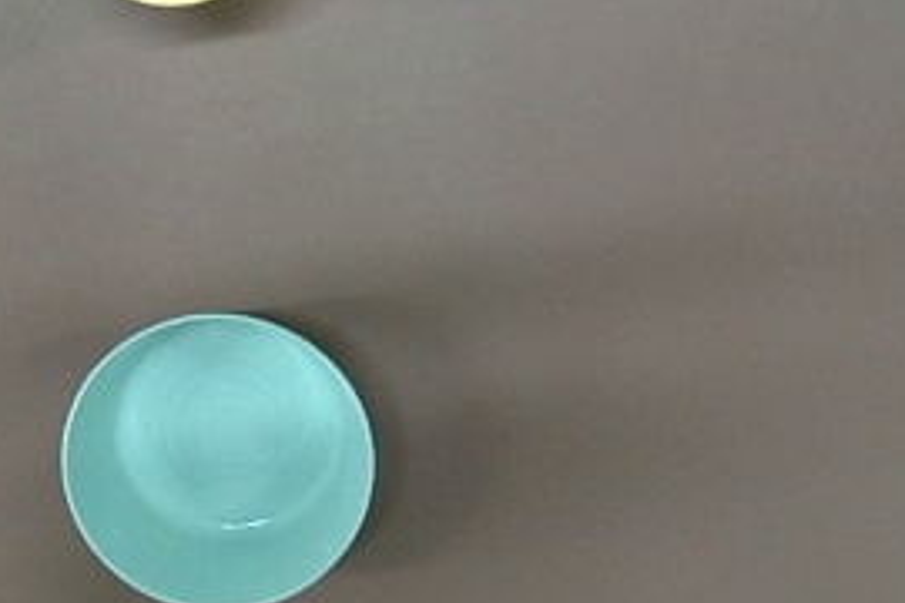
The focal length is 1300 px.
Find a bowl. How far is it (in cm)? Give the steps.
Location: (216, 457)
Endpoints: (62, 463), (377, 463)
Size in pixels = 377 - 62 = 315 px
True size ≈ 12.2 cm
Depth = focal length * true size / size in pixels = 1300 * 12.2 / 315 = 50.3 cm
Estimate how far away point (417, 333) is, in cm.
52.7
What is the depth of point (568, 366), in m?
0.528
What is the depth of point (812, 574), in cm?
54.2
